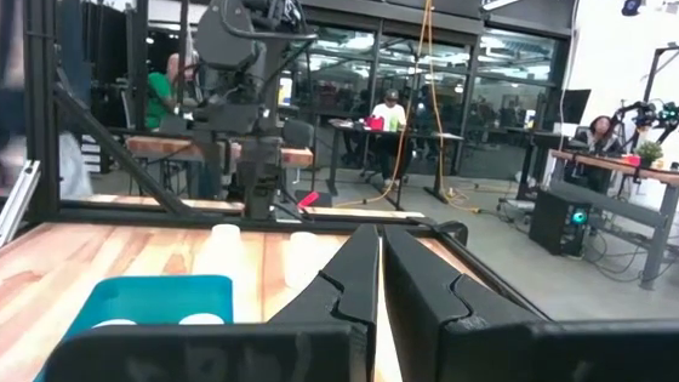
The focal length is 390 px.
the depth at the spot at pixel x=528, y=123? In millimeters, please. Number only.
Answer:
4588
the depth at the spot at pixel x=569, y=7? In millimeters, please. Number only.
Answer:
4484
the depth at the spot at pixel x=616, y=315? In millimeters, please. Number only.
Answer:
2138
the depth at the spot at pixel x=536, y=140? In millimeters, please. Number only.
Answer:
3573
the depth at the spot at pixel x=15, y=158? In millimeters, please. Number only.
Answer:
721
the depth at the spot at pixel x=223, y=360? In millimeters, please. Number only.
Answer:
35
